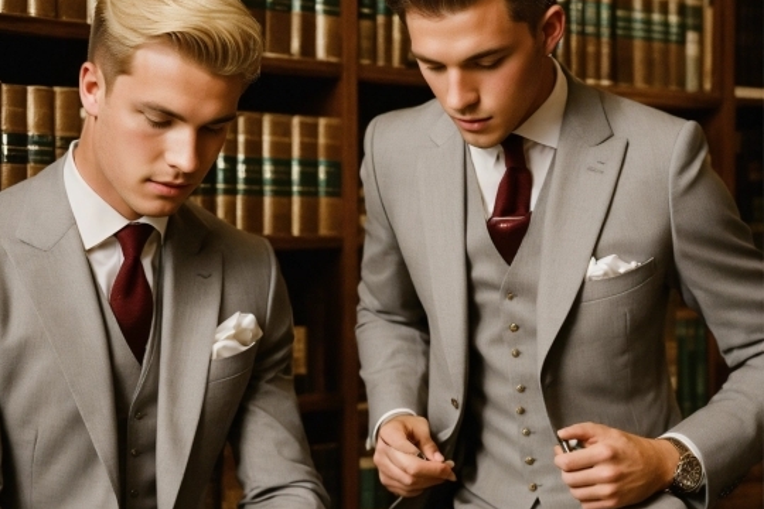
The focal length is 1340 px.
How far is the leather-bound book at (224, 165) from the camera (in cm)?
294.9
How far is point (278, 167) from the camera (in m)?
3.004
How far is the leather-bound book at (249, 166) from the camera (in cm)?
297.5
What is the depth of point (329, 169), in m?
3.068
